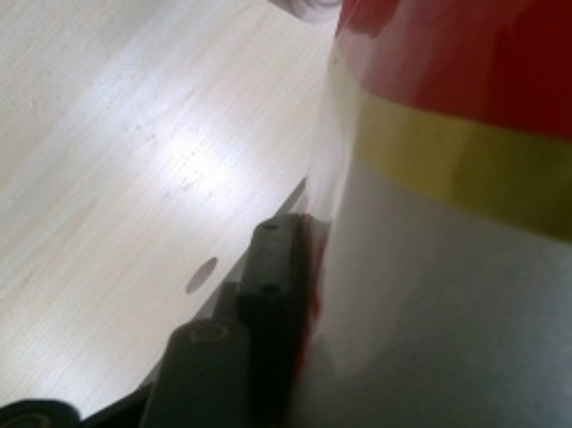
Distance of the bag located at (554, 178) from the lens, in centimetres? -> Roughly 5.0 cm.
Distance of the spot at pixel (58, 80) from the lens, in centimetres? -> Roughly 21.9 cm.
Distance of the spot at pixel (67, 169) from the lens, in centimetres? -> Roughly 25.9 cm.
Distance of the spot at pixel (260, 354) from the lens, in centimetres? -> Roughly 8.9 cm.
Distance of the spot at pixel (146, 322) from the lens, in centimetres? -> Roughly 39.8 cm.
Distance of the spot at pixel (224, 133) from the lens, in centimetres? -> Roughly 34.8 cm.
